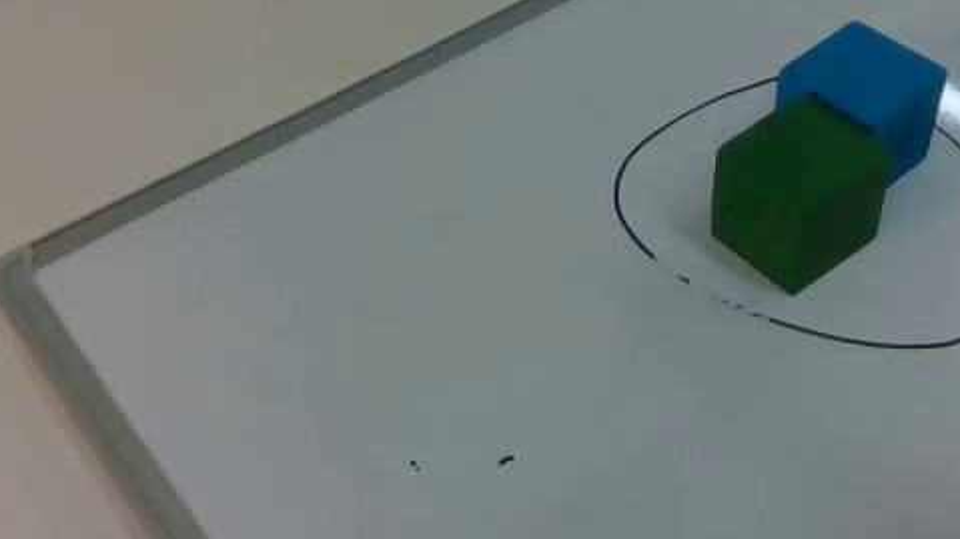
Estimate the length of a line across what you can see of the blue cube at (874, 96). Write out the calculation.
True size ≈ 6.5 cm
Endpoints: (806, 52), (932, 134)
Apparent size = √((932 - 806)² + (134 - 52)²) = 150 px
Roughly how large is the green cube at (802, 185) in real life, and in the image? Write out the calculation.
True size ≈ 6.7 cm
Endpoints: (746, 259), (851, 122)
Apparent size = √((851 - 746)² + (259 - 122)²) = 173 px
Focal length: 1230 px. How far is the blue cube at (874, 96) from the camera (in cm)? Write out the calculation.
Distance from the camera = focal length × true size / apparent size = 1230 × 6.5 / 150 = 53.3 cm
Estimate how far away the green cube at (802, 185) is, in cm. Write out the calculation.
Distance from the camera = focal length × true size / apparent size = 1230 × 6.7 / 173 = 47.6 cm
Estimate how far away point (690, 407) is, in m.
0.472
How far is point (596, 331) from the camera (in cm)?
49.9
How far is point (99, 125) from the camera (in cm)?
61.0
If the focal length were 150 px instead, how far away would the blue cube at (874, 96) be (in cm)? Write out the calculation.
Distance from the camera = focal length × true size / apparent size = 150 × 6.5 / 150 = 6.5 cm
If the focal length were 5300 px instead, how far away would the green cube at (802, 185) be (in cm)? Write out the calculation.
Distance from the camera = focal length × true size / apparent size = 5300 × 6.7 / 173 = 205.3 cm
